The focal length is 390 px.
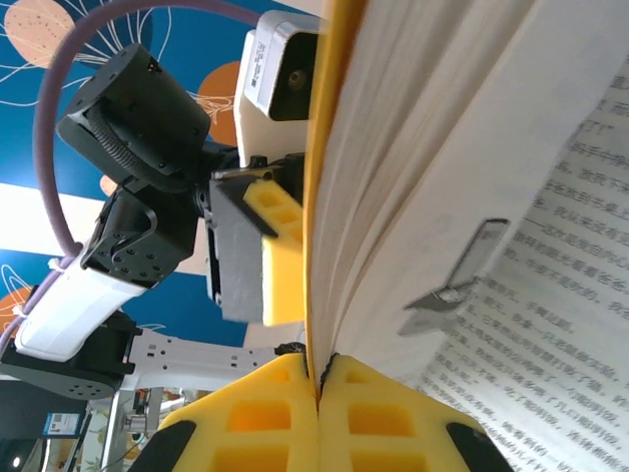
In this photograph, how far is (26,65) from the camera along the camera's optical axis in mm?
615

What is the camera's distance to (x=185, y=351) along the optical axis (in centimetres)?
49.2

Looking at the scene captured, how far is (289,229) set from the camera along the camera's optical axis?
0.477 feet

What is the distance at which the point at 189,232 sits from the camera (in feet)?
0.936

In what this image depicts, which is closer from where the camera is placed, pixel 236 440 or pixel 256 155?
pixel 236 440

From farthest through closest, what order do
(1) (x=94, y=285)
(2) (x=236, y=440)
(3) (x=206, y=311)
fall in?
(3) (x=206, y=311), (1) (x=94, y=285), (2) (x=236, y=440)

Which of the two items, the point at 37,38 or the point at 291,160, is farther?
the point at 37,38

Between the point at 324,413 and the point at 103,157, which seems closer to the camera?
the point at 324,413

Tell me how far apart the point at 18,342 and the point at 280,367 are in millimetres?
416

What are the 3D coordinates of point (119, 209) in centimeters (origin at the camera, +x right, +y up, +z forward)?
(-13.6, 1.8, 27.2)

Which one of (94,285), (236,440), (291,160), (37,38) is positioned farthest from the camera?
(37,38)

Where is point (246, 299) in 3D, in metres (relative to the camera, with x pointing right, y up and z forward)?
(-0.027, -0.026, 0.159)

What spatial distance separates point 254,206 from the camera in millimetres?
151

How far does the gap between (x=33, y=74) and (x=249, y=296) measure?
68.8 cm

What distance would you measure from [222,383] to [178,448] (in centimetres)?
48.0

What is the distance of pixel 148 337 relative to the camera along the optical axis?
48.0cm

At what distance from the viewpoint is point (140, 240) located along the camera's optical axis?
26.5cm

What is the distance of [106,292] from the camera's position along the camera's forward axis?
12.54 inches

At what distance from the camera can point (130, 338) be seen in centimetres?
46.8

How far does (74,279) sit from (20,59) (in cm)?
51.3

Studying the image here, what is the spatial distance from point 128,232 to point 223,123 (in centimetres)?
49.4

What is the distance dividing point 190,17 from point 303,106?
0.600 meters

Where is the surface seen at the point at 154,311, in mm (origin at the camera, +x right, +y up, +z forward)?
(-332, -156, 812)
